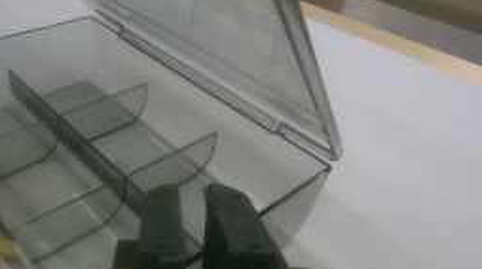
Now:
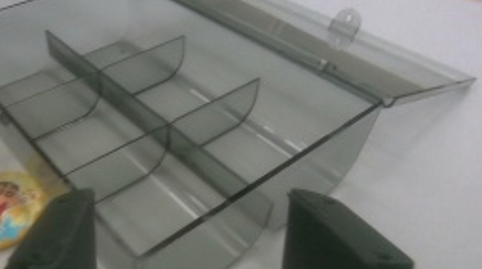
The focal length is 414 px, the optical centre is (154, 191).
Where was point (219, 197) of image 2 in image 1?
hidden
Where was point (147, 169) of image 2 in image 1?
[101, 220]
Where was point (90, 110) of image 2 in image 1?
[48, 153]
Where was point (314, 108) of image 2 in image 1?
[267, 166]
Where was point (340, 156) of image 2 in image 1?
[290, 217]
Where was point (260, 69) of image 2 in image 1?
[218, 123]
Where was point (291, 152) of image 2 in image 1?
hidden
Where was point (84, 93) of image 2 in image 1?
[44, 136]
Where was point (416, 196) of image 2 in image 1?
[361, 254]
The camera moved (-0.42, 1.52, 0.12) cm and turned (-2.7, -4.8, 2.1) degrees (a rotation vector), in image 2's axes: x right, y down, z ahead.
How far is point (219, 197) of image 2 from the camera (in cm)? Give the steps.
Match in image 1: hidden, so can't triangulate
Estimated depth ~ 18.9 cm
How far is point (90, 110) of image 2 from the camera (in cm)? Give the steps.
Match in image 1: (48, 153)
Lens distortion: small
With the camera's turn undone = (48, 153) rotated by (2.7, 4.8, -2.1) degrees = (82, 137)
Parallax in y = 137 - 110 = 27 px
Pixels from centre = 137 - 191 = -54 px
Depth = (focal length * move down - pixels from centre * move ahead) / parallax = (414 * 1.52 - (-54) * 0.12) / 27 = (629.28 - (-6.48)) / 27 = 635.76 / 27 = 23.5 cm
